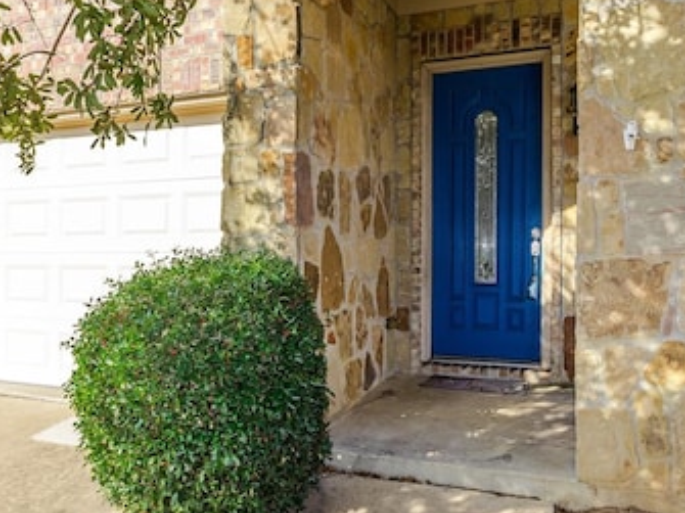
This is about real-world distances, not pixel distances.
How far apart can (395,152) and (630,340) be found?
269cm

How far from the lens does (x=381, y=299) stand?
477 centimetres

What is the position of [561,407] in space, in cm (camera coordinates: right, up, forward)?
(136, -96, 407)

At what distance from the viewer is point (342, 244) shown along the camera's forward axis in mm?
4003

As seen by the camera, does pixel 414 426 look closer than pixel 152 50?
No

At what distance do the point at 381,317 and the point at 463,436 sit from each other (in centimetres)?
142

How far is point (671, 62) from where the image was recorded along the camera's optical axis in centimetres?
275

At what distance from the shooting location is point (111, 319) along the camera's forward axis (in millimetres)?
2674

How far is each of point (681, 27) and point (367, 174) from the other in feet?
7.08

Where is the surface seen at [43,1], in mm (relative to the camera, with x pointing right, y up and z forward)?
(-2508, 2138, 5190)

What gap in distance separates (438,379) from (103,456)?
2.86 metres

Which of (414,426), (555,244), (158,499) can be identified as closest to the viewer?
(158,499)

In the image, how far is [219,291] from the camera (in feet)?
8.72

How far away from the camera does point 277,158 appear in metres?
3.40

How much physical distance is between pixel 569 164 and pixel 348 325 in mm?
1969

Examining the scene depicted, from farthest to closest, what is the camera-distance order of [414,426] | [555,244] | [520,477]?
[555,244] > [414,426] > [520,477]

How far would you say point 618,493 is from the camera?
2.83 m

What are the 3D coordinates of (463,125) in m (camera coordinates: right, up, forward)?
(0.93, 1.02, 5.05)

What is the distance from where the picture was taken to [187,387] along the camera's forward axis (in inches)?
96.3

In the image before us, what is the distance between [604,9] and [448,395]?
2586 mm

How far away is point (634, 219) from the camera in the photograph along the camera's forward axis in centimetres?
279

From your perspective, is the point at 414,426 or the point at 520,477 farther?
the point at 414,426
